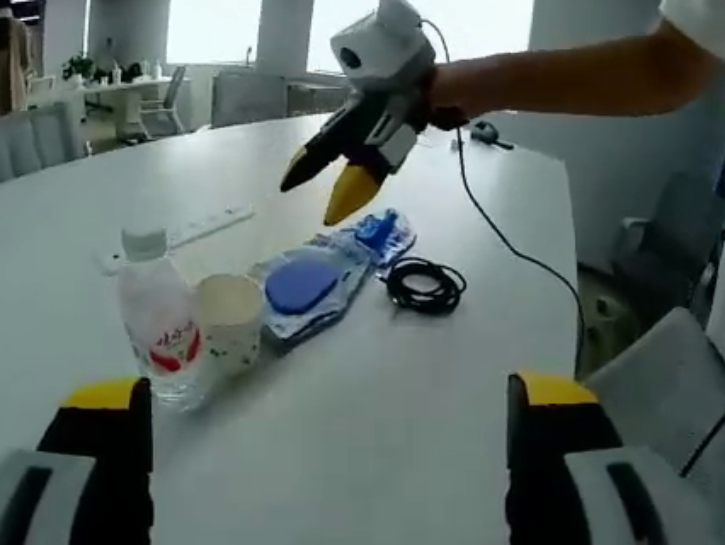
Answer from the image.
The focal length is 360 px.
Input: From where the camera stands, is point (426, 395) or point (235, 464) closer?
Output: point (235, 464)
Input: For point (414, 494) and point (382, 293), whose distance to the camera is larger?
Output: point (382, 293)
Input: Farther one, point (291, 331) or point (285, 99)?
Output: point (285, 99)
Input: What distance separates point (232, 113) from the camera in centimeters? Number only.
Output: 209.6
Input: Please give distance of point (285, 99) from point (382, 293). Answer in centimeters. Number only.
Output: 212.6
